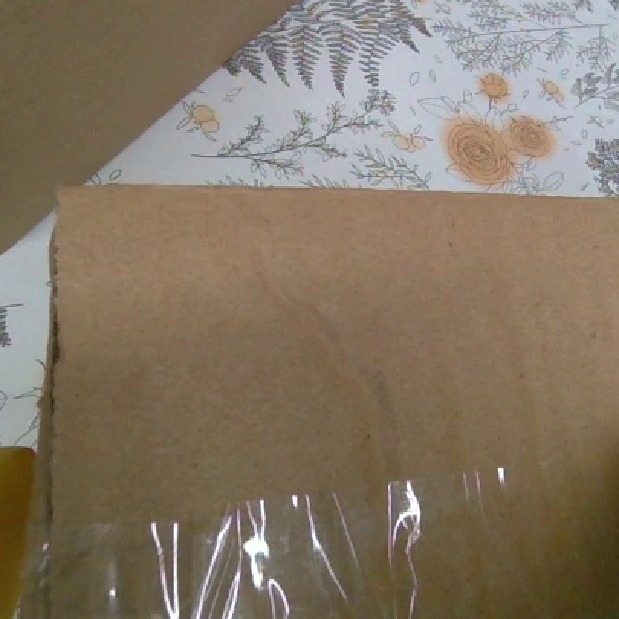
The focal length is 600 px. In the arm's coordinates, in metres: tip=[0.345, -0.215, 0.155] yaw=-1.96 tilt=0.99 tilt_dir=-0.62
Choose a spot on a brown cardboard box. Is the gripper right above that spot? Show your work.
Brown cardboard box: pixel (338, 329)
Going straight down, the gripper lands at: (339, 471)
Error right in the picture: about -0.006 m
Error up in the picture: about 0.016 m
Picture right, in the arm's axes = (cos(yaw), sin(yaw)) = (cos(-1.96), sin(-1.96)) = (-0.379, -0.925)
Picture up, in the arm's axes = (-sin(yaw), cos(yaw)) = (0.925, -0.379)
Move = error right * picture right + error up * picture up = -0.006 * (-0.379, -0.925) + 0.016 * (0.925, -0.379) = (0.017, -0.001) m
Goal = tip + move = (0.345, -0.215) + (0.017, -0.001) = (0.362, -0.216) m
Length of the move = sqrt(0.017^2 + (-0.001)^2) = 0.017 m
Lined up (within 0.02 m)? 0.017 < 0.02, so yes
